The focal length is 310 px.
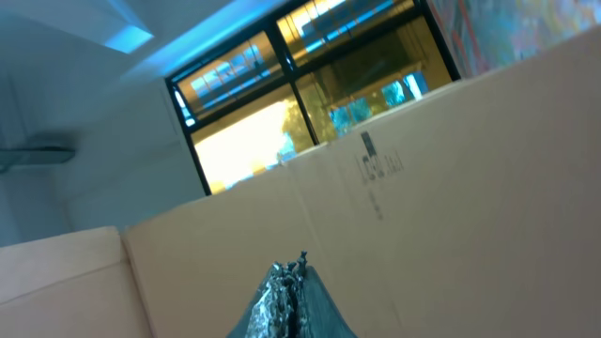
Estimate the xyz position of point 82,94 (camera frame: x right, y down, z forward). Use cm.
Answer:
(-221.7, -75.4, 310.5)

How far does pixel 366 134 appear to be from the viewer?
31.38 inches

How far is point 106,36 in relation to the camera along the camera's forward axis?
2462 millimetres

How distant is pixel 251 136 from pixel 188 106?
795mm

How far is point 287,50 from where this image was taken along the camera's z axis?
2.90 m

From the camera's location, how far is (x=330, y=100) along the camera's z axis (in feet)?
9.30

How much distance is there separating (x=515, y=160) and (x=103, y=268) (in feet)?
4.28

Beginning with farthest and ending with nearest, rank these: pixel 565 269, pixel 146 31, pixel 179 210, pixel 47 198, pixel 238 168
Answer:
1. pixel 47 198
2. pixel 238 168
3. pixel 146 31
4. pixel 179 210
5. pixel 565 269

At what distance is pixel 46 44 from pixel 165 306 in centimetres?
324.3

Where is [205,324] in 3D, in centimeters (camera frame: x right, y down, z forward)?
(-30.2, 51.2, 98.9)

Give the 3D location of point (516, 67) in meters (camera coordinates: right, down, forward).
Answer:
(0.495, -0.228, 0.684)

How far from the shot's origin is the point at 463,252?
2.393ft

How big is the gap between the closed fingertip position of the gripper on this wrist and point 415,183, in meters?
0.73

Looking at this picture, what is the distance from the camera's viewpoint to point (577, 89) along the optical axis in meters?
0.65

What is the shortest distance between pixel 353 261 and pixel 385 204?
0.586 ft

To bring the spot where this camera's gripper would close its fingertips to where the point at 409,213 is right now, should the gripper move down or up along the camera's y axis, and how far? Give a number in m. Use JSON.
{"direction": "down", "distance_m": 0.081}

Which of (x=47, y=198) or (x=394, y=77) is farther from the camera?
(x=47, y=198)

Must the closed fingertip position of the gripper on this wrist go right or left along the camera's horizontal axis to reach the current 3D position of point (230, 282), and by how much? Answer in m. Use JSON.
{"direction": "left", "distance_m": 0.210}

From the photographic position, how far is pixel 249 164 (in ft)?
10.04

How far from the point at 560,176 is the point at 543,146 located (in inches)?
2.89

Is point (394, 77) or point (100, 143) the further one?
point (100, 143)

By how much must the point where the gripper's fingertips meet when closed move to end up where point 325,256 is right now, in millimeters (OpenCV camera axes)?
(77, 213, 751)

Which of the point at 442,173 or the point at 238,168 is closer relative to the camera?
the point at 442,173

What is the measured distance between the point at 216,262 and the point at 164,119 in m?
2.62

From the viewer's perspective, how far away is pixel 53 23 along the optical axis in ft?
6.97

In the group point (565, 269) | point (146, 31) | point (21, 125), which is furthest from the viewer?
point (21, 125)

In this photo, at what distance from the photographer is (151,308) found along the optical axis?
3.510ft
